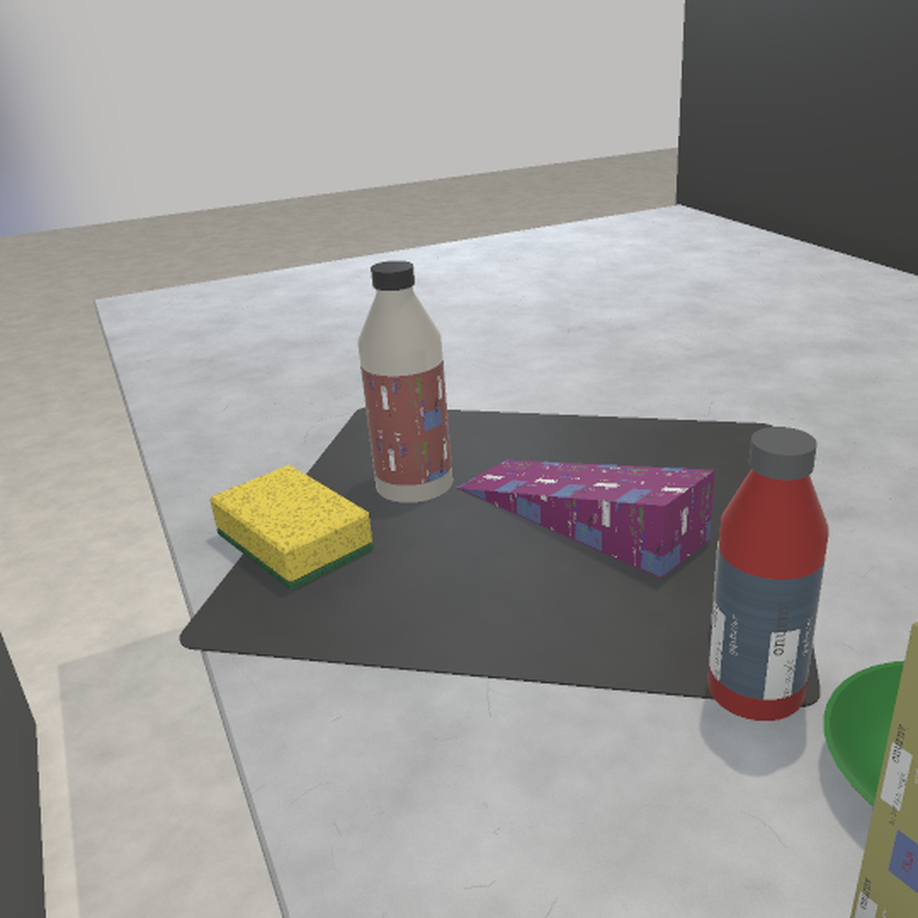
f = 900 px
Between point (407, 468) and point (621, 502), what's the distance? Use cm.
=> 17.5 centimetres
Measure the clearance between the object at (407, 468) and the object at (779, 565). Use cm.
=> 26.7 centimetres
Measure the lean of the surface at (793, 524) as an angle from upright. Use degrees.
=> 23 deg
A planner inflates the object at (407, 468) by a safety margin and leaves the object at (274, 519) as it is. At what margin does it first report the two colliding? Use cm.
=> 4.8 centimetres
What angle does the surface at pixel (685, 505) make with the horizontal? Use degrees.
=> 90 deg
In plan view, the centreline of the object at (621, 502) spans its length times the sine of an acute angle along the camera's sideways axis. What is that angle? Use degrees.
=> 43 deg
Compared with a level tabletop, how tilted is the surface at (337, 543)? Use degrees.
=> 90 deg
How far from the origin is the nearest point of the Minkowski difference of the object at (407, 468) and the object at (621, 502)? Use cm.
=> 0.4 centimetres
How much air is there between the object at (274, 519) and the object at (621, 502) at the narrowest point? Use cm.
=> 9.5 centimetres
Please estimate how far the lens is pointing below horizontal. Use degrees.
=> 28 deg
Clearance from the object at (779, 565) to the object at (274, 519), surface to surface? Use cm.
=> 24.9 centimetres
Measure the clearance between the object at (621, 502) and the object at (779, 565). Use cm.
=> 8.4 centimetres
